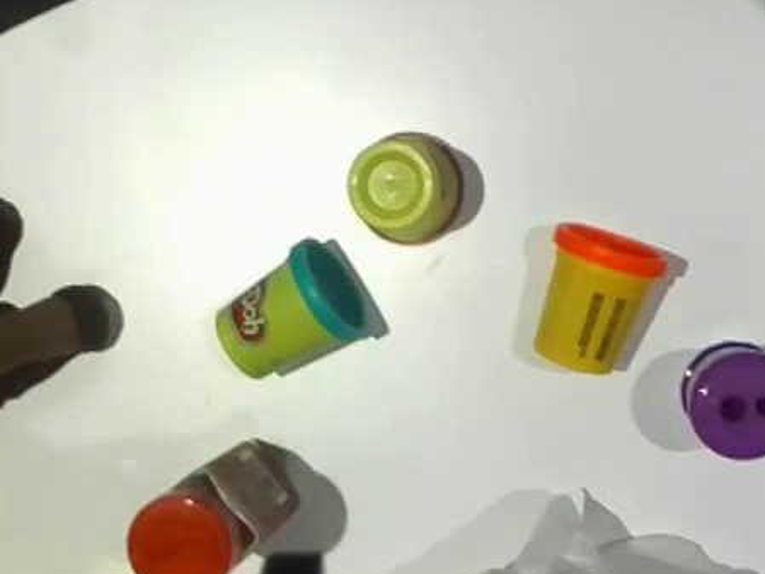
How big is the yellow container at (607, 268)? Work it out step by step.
Real span ~ 6.0 cm
Edges: (571, 368), (615, 235)
Span in pixels = sqrt((615 - 571)**2 + (368 - 235)**2) = 140 px
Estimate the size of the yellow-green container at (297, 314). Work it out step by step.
Real span ~ 6.7 cm
Edges: (238, 368), (349, 273)
Span in pixels = sqrt((349 - 238)**2 + (368 - 273)**2) = 146 px
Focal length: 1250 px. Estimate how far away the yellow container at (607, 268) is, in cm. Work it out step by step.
Distance = focal length * real span / span in pixels = 1250 * 6.0 / 140 = 53.6 cm
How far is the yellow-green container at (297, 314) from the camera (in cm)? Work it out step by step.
Distance = focal length * real span / span in pixels = 1250 * 6.7 / 146 = 57.4 cm
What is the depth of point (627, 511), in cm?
58.4
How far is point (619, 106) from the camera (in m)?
0.556
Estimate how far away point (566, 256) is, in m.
0.541
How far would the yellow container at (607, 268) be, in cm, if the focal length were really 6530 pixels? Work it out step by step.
Distance = focal length * real span / span in pixels = 6530 * 6.0 / 140 = 279.9 cm
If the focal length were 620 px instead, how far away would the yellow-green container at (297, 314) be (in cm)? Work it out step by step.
Distance = focal length * real span / span in pixels = 620 * 6.7 / 146 = 28.5 cm
